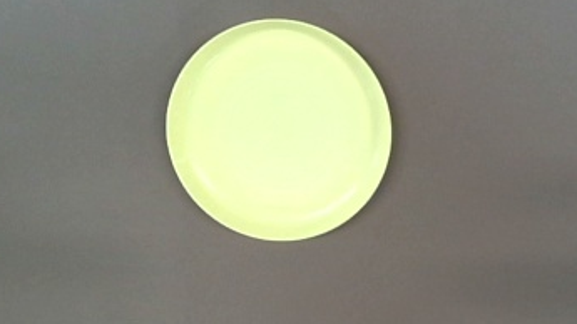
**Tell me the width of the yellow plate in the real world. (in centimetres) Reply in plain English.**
The span of the yellow plate from edge to edge is 18.7 cm.

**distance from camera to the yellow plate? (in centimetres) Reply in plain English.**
The yellow plate appears at a camera distance of 54.4 cm.

